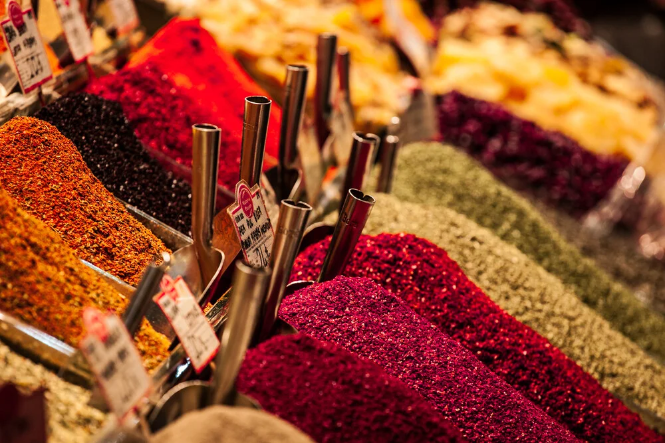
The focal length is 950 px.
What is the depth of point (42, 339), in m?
0.758
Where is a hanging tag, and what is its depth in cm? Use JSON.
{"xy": [114, 362], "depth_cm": 70.3}
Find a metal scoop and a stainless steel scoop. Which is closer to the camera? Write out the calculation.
Metal scoop: at (202, 213), depth ≈ 87.9 cm
Stainless steel scoop: at (225, 355), depth ≈ 74.9 cm
Depths: 74.9 < 87.9
Closer: stainless steel scoop
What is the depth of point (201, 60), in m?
1.207
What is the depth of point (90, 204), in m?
0.926
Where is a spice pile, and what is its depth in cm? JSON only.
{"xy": [120, 157], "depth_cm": 103.8}
